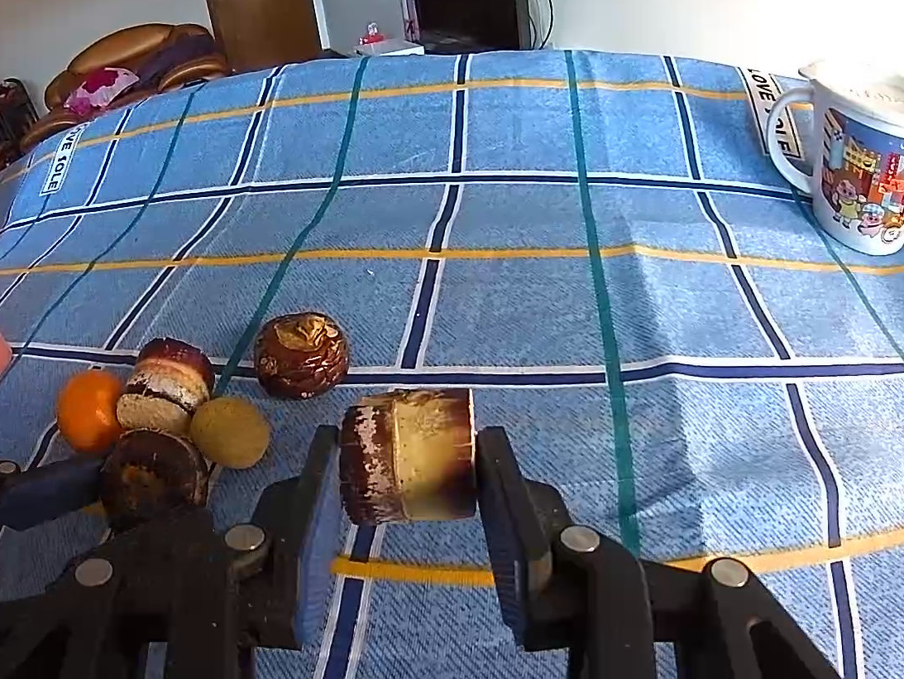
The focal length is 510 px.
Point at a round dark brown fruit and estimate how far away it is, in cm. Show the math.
Location: (301, 353)
Edges: (255, 363), (348, 347)
Apparent size = √((348 - 255)² + (363 - 347)²) = 94 px
True size ≈ 3.6 cm
Distance = focal length × true size / apparent size = 510 × 3.6 / 94 = 19.5 cm
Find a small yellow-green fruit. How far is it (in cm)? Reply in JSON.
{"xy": [227, 428], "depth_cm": 16.1}
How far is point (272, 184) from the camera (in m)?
0.333
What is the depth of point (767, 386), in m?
0.159
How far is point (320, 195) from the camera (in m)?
0.317
